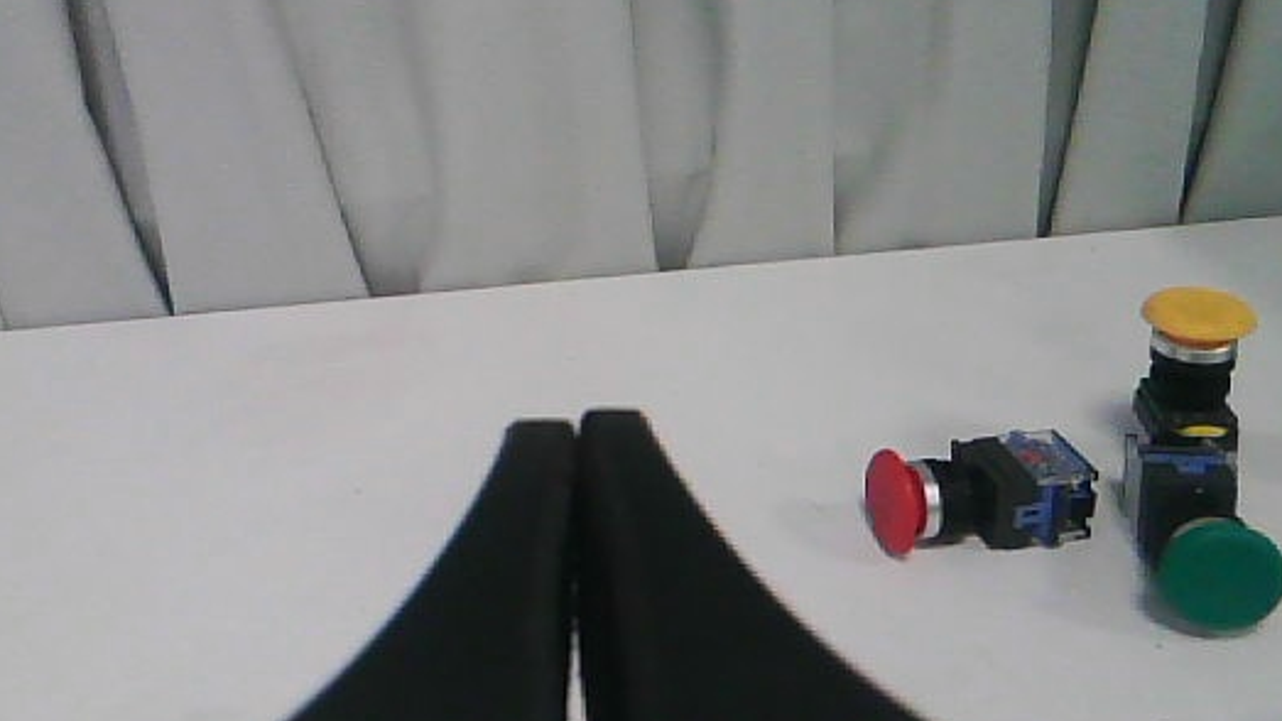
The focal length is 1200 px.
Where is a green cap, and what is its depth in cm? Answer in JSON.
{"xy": [1224, 577], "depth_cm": 38.3}
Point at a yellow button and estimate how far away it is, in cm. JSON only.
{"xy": [1199, 315], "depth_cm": 44.0}
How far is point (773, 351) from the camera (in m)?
0.589
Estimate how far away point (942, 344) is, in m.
0.586
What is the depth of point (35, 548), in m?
0.484
